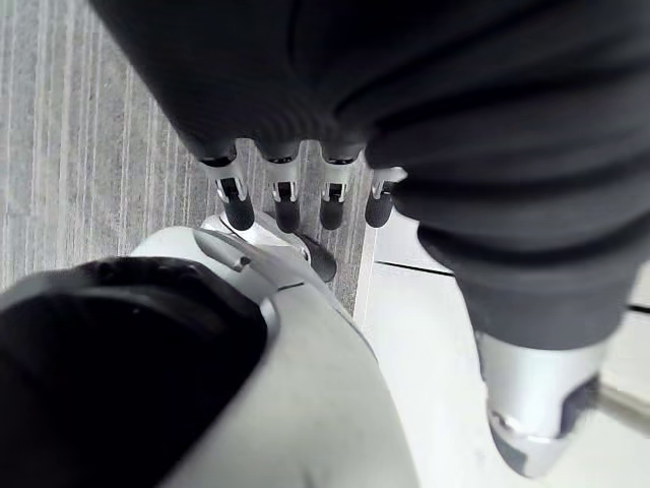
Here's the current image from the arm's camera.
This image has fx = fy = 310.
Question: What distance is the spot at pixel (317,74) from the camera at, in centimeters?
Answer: 6.2 centimeters

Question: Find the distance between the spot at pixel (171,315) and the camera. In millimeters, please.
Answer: 99 millimeters

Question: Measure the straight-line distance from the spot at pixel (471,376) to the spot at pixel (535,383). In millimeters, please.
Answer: 128 millimeters

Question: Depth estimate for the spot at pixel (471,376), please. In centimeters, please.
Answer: 19.6 centimeters

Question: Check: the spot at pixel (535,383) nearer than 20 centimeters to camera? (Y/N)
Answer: Y

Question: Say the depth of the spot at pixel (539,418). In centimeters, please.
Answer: 8.9 centimeters

